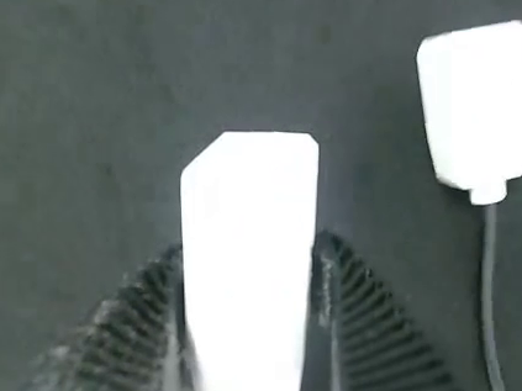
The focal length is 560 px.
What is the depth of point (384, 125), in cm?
19.0
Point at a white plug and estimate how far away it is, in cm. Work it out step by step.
Position in the image: (473, 70)
Opposite edges: (470, 29), (489, 203)
Span in pixels = √((489 − 470)² + (203 − 29)²) = 175 px
True span ≈ 5.8 cm
Distance = focal length × true span / span in pixels = 560 × 5.8 / 175 = 18.6 cm
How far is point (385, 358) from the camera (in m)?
0.093
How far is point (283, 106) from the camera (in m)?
0.182
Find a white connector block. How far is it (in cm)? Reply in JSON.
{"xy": [253, 343], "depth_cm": 11.4}
